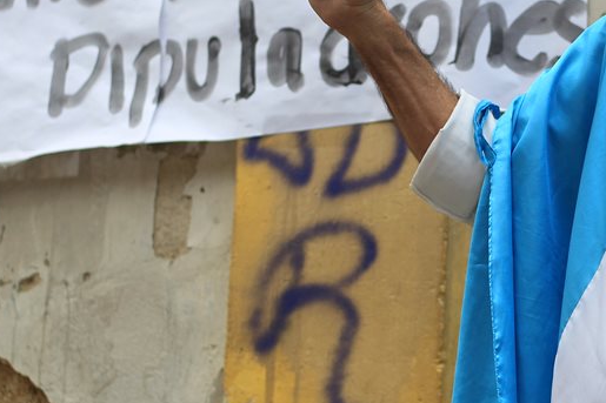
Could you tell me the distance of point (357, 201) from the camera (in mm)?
3768

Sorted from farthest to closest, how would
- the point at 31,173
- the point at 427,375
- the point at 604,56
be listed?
the point at 31,173, the point at 427,375, the point at 604,56

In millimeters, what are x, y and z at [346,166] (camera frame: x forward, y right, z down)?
(3800, 100, -81)

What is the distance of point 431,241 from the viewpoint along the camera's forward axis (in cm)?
367

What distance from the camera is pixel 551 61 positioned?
356 cm

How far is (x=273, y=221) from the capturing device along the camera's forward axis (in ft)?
12.7

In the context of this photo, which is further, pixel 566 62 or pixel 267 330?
pixel 267 330

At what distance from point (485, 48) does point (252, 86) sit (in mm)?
604

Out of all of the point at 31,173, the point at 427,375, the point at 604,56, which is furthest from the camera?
the point at 31,173

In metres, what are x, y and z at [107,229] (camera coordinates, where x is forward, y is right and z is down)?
(4.22, -0.49, 0.07)

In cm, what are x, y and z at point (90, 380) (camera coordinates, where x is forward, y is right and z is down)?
(416, -52, 44)

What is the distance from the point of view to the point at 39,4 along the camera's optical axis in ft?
14.2

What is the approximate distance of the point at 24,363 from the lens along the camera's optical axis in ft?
14.0

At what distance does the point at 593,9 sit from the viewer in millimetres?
3620

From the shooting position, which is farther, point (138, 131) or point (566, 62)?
point (138, 131)

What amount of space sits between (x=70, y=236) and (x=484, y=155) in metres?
1.84

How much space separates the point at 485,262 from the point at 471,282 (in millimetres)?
40

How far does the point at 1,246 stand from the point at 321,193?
1.00 metres

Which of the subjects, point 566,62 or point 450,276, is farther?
point 450,276

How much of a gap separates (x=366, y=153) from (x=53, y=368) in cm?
103

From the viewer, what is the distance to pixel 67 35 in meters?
4.25

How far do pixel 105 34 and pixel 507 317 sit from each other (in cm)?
194

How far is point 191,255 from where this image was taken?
4085mm
